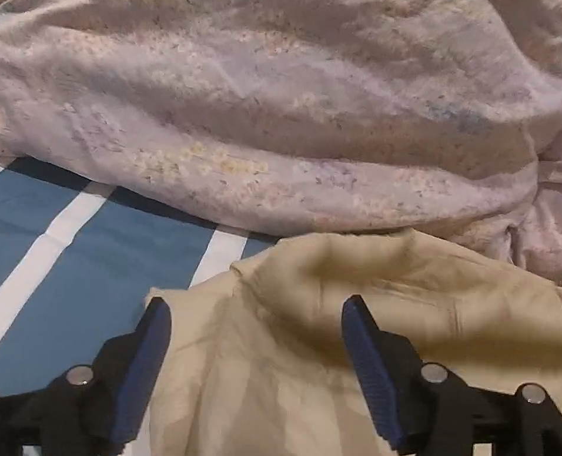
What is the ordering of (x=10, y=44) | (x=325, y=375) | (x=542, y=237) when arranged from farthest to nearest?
(x=542, y=237), (x=10, y=44), (x=325, y=375)

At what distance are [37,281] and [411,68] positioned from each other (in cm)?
32.0

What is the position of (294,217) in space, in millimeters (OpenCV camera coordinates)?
(11, -8, 286)

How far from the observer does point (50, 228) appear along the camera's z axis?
0.835ft

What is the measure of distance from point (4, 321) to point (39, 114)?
18.0 cm

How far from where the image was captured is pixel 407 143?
0.893 ft

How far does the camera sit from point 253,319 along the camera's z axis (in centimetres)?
21.0

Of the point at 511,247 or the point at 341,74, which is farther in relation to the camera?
the point at 511,247

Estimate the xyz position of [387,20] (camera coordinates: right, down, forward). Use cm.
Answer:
(8.0, -15.0, 22.5)

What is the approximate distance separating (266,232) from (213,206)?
4.9 centimetres

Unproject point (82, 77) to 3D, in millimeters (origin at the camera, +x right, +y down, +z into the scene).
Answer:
(-163, -125, 248)

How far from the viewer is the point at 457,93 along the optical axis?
244mm

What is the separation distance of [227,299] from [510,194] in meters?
0.270

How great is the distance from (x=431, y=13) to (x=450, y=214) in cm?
16.2

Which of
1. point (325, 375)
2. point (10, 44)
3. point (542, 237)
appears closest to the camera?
point (325, 375)

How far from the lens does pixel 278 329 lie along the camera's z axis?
8.37 inches

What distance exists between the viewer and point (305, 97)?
258 millimetres

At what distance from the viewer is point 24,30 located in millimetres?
232

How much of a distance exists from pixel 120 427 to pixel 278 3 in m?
0.271

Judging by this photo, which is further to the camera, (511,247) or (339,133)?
(511,247)

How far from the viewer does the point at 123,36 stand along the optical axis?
0.808 ft

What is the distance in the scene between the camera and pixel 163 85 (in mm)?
254

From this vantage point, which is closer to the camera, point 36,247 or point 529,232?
point 36,247
